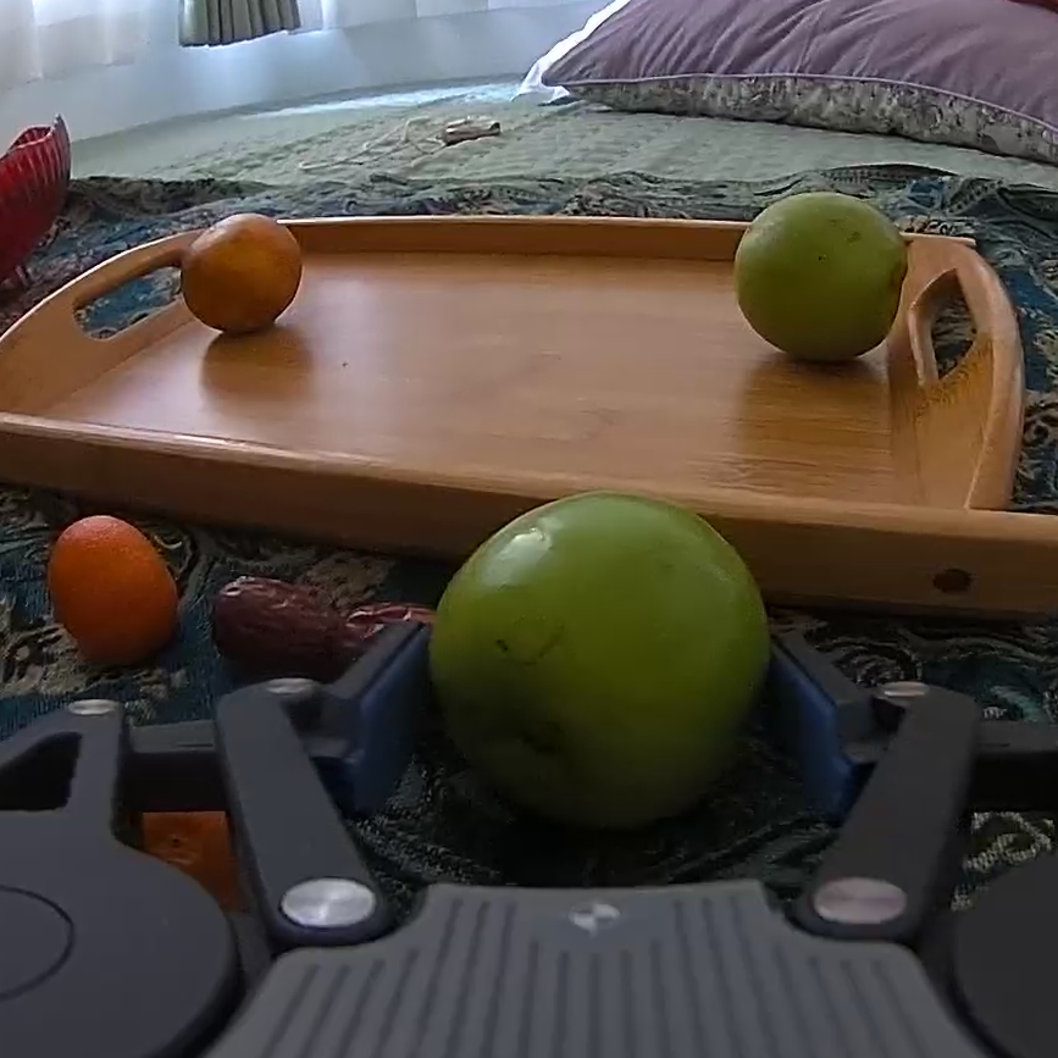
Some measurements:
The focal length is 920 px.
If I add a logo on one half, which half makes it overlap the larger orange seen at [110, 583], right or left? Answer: Left.
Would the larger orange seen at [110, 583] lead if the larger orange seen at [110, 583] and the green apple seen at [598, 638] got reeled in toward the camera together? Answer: No.
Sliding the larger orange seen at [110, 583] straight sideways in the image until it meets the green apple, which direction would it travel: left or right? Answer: Right.
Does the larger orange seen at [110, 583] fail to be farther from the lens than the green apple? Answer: No.
